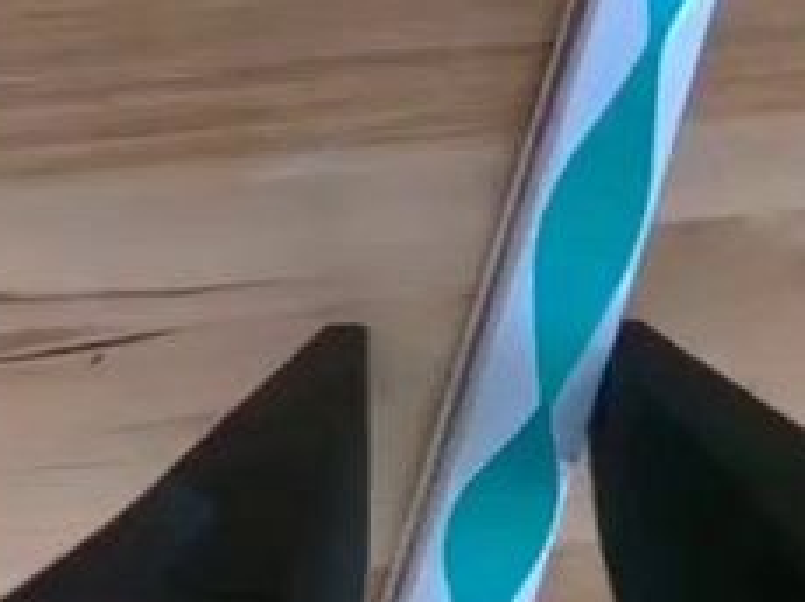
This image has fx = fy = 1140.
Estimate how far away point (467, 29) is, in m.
0.085
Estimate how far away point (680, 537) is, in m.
0.079
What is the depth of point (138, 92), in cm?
8.6
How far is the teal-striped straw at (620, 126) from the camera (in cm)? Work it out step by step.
Real size ≈ 1.2 cm
Endpoints: (539, 102), (673, 143)
Size in pixels = √((673 - 539)² + (143 - 102)²) = 140 px
Distance = focal length · real size / size in pixels = 1140 · 1.2 / 140 = 9.8 cm
